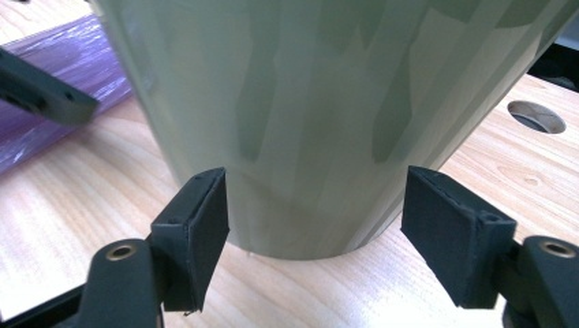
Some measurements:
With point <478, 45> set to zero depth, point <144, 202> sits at 0.104 m.
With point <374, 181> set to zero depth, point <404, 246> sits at 0.080 m.
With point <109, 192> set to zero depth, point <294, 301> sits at -0.033 m.
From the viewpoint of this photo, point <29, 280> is 0.144 m away.
